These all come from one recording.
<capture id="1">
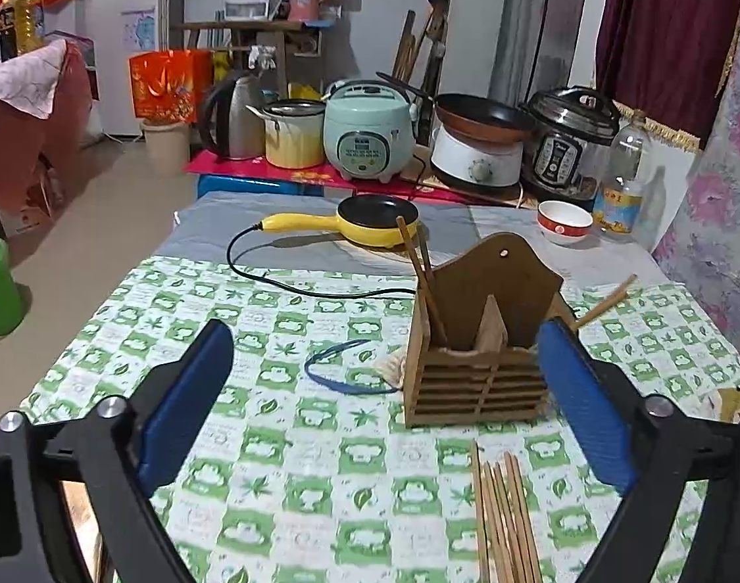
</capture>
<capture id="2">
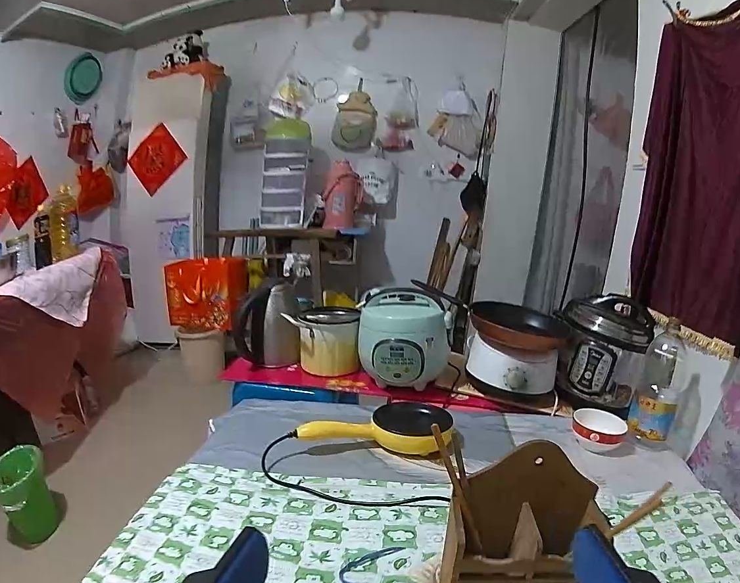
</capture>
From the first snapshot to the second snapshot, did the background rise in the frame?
No.
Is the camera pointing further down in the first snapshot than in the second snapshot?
Yes.
